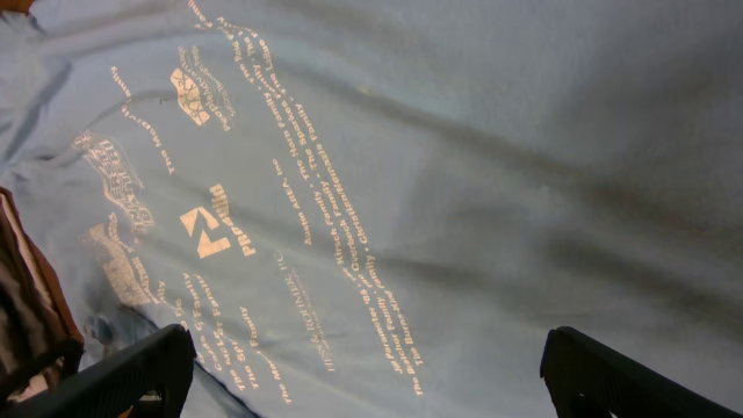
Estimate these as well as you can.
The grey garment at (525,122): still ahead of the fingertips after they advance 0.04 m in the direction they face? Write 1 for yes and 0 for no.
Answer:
1
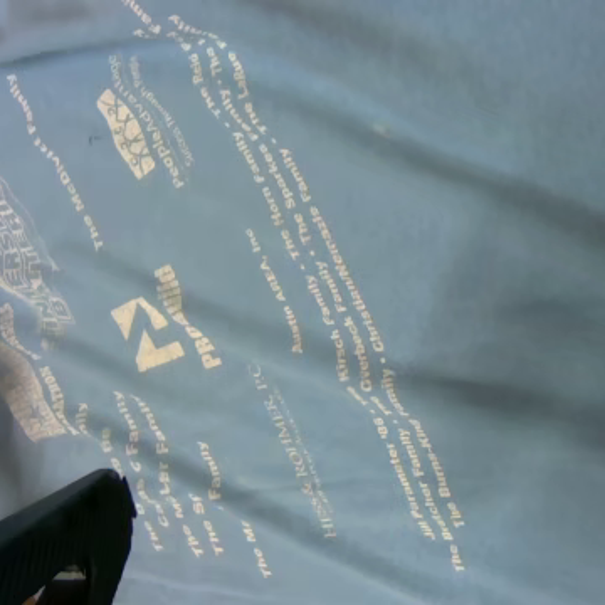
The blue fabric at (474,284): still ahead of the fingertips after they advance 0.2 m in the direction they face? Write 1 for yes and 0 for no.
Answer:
0
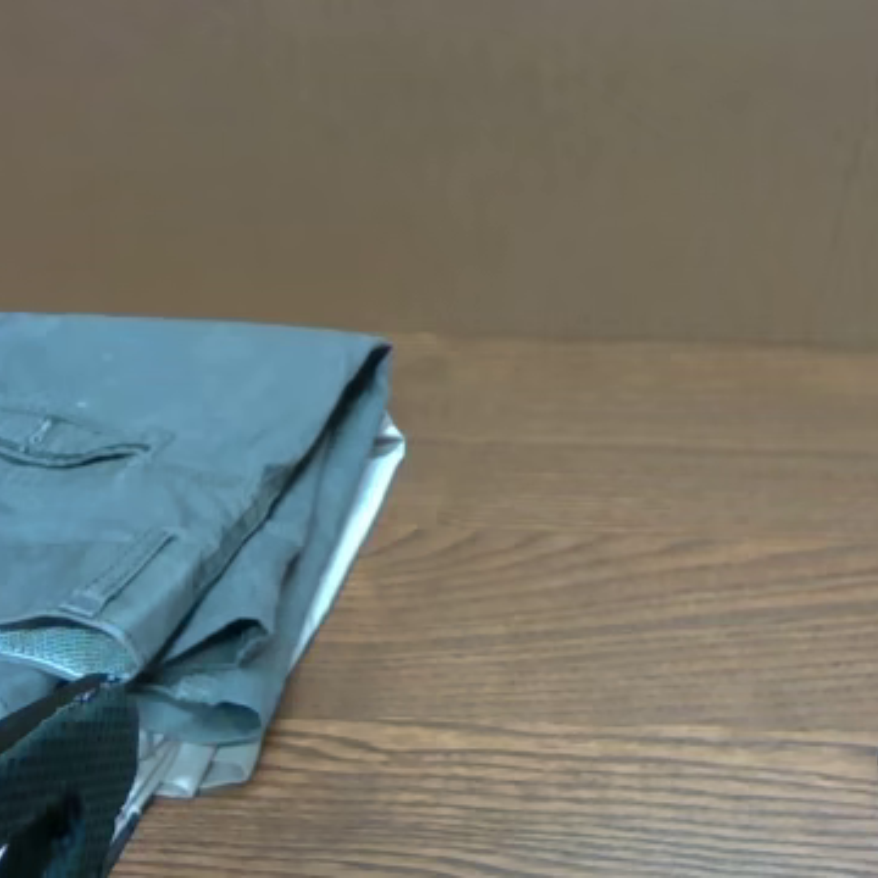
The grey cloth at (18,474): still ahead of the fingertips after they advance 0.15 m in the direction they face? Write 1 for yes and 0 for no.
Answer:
1
